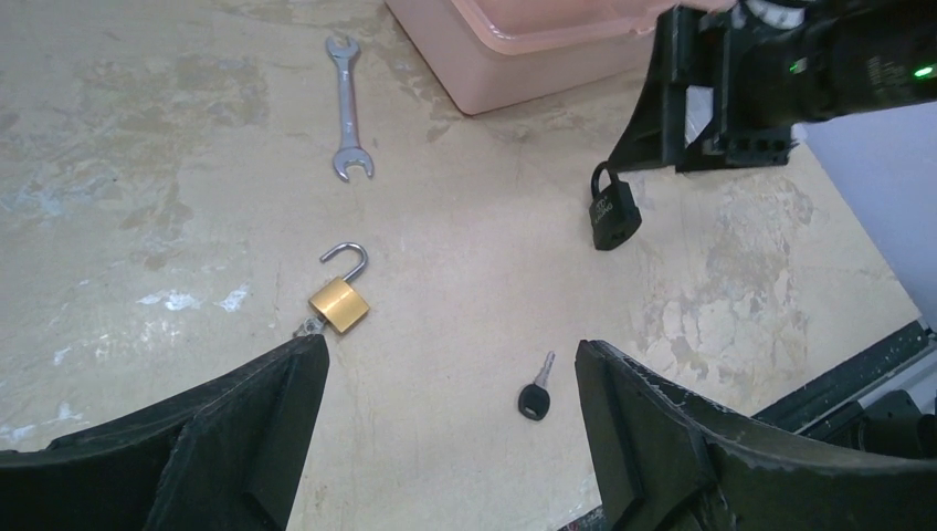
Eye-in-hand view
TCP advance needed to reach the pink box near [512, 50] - 324 millimetres
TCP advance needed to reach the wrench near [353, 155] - 285 millimetres
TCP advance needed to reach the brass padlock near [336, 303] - 144 millimetres
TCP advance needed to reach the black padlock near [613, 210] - 263 millimetres
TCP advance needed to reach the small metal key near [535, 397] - 104 millimetres
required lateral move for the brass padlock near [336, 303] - left
